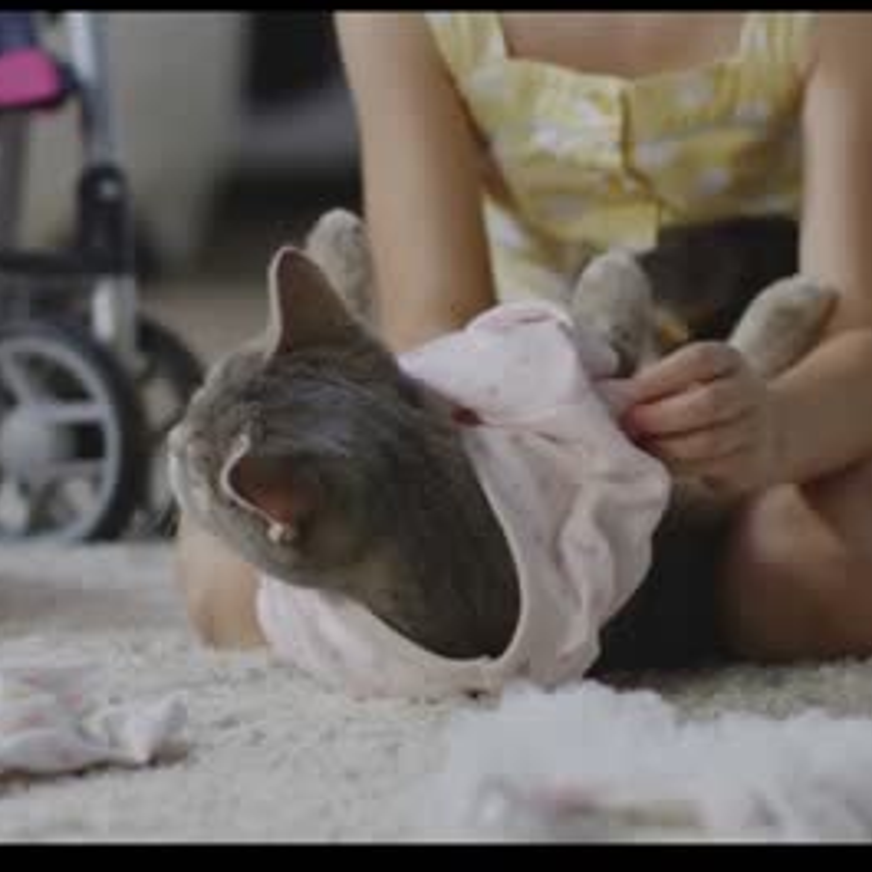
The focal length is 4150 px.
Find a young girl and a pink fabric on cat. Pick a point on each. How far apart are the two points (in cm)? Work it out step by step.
Young girl: at (705, 153), depth ≈ 279.4 cm
Pink fabric on cat: at (534, 501), depth ≈ 235.3 cm
Difference across the image ≈ 25.4 cm
Depth difference = 279.4 - 235.3 = 44.1 cm
Distance = √(difference across the image² + depth difference²) = √(25.4² + 44.1²) = 50.9 cm
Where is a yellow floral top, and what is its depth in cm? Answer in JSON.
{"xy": [626, 153], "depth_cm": 277.9}
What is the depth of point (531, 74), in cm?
278.4
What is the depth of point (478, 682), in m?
2.365
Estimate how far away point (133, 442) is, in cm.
301.1
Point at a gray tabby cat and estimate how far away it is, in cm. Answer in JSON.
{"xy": [399, 442], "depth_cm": 232.0}
